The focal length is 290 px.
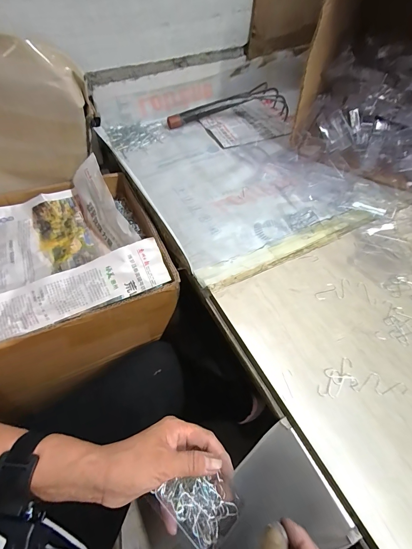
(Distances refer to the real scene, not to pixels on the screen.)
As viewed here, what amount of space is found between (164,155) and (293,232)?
328 millimetres

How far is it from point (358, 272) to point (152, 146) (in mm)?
496

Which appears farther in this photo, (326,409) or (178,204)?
(178,204)

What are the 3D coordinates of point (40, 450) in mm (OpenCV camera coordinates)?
(-155, 165, 272)

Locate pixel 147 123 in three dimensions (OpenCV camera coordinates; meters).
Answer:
(-0.142, -0.365, 0.700)

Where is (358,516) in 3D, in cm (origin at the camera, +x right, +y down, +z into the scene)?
(14.9, 23.7, 28.4)

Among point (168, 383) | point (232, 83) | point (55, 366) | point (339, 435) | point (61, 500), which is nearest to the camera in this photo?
point (61, 500)

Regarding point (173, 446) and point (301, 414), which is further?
point (301, 414)

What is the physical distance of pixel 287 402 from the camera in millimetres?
336

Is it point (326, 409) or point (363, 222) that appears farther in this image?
point (363, 222)

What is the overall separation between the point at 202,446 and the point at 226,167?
0.51 metres

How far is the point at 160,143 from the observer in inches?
25.63

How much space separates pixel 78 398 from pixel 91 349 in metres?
0.08

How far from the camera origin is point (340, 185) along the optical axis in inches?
22.93

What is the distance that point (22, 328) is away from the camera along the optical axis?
15.50 inches

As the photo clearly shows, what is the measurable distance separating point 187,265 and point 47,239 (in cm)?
27.0

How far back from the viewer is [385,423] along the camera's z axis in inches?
13.00

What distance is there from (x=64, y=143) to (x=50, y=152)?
0.04 m

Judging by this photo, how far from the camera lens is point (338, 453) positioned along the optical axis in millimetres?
311

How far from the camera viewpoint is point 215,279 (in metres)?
0.44

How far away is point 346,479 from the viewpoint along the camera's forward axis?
11.78 inches

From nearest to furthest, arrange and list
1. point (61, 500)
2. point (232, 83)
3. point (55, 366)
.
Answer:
1. point (61, 500)
2. point (55, 366)
3. point (232, 83)

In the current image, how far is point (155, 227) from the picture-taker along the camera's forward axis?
0.53 m
